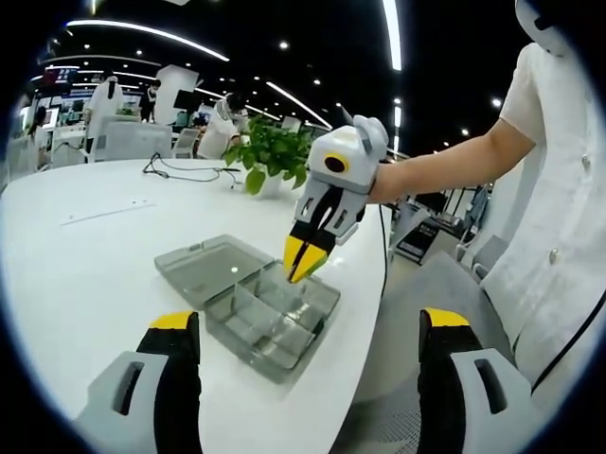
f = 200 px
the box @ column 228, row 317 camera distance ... 0.23 metres
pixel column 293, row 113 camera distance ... 5.49 metres
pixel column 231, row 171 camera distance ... 1.01 metres
